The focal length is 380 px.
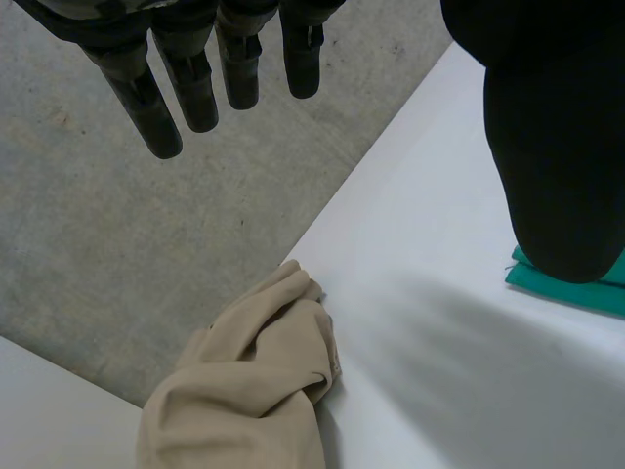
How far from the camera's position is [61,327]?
608 millimetres

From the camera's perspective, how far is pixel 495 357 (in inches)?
8.80

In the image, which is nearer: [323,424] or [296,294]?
[323,424]

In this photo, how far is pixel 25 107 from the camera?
1.808ft

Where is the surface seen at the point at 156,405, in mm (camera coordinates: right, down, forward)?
(-113, 121, 275)

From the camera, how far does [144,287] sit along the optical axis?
24.98 inches

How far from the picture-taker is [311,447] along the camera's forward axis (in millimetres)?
237

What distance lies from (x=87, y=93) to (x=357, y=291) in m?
0.502

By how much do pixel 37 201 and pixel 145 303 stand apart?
22.3 cm

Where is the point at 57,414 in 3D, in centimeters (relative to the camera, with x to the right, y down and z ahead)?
(-34.5, 23.8, 51.1)

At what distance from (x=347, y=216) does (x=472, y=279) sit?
305 mm

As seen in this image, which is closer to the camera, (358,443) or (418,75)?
(358,443)

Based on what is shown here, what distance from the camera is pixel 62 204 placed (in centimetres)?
58.3

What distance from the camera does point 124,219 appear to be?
61.0 cm

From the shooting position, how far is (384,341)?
31.3cm

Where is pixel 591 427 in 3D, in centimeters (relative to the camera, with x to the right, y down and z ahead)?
(12.1, 8.2, 16.5)

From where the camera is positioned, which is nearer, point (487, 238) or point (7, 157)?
point (487, 238)

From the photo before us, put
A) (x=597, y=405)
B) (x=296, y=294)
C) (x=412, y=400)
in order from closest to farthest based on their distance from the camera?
1. (x=597, y=405)
2. (x=412, y=400)
3. (x=296, y=294)

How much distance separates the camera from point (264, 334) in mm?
348

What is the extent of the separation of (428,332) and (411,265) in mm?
84

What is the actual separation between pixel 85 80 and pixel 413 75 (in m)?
0.551

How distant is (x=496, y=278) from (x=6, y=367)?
0.631 m

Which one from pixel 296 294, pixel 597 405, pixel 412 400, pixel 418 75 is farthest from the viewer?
pixel 418 75
